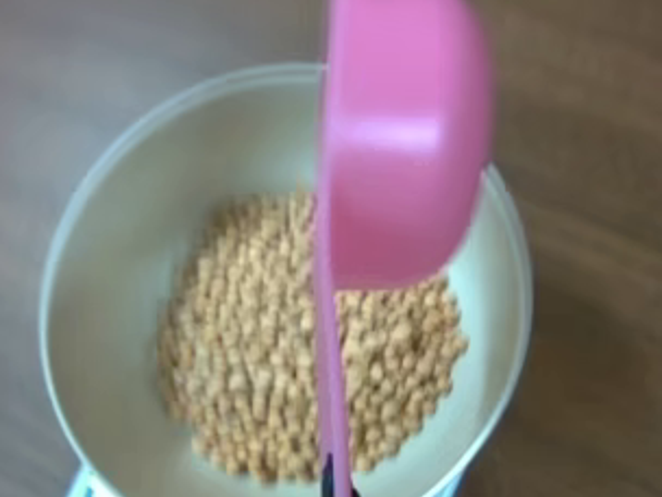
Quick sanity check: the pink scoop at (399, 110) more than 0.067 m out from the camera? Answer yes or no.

yes

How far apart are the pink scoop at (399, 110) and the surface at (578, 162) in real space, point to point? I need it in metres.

0.236 m

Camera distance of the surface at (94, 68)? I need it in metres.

0.410 m

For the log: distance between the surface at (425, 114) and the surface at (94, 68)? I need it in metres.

0.330 m

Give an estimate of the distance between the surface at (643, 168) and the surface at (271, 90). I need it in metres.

0.180 m

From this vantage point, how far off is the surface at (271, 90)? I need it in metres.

0.269 m

